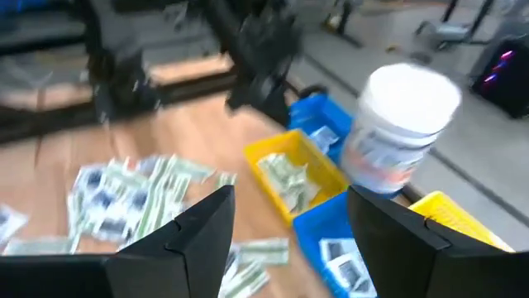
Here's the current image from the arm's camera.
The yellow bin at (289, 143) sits 38.4 centimeters from the gripper's fingertips.
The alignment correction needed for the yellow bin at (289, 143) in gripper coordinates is 2.5 centimeters right and 10.8 centimeters down.
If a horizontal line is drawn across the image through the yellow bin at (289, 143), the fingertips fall below it.
